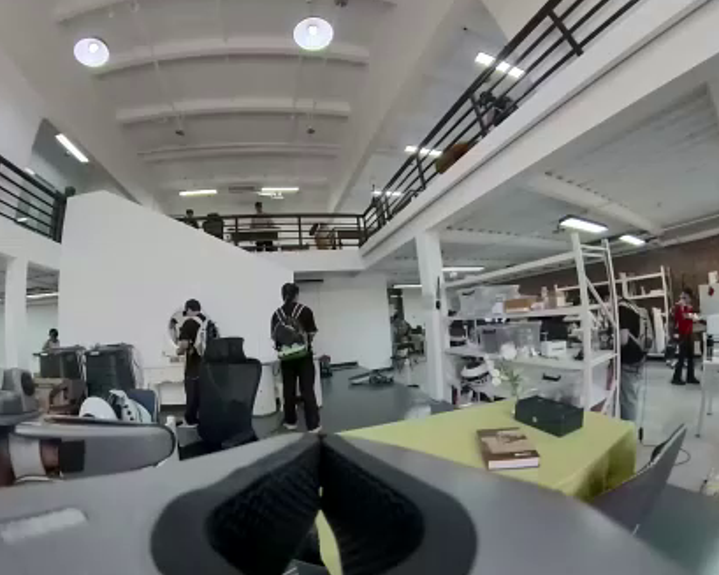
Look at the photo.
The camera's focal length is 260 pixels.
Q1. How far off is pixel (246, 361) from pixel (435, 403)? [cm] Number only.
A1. 272

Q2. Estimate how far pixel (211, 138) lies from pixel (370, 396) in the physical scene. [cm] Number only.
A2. 668

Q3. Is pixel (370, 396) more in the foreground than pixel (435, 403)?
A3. No.

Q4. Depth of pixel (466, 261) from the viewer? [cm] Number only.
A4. 596

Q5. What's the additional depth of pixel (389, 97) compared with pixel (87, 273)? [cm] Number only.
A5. 145

